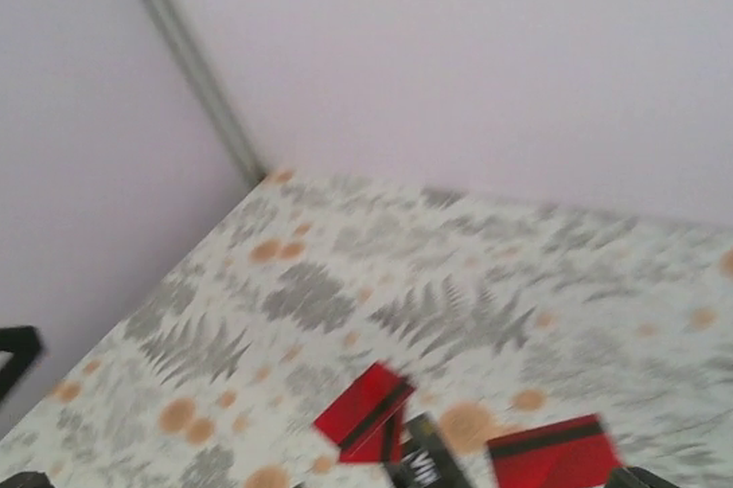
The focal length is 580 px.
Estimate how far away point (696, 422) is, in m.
0.391
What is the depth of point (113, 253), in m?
0.745
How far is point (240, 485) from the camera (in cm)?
49.5
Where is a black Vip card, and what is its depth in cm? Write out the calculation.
Location: (429, 481)
Edges: (395, 487), (449, 454)
Size in pixels = sqrt((449 - 395)^2 + (487 - 454)^2) = 63 px
Actual size: about 4.8 cm
Depth = focal length * actual size / size in pixels = 580 * 4.8 / 63 = 44.2 cm
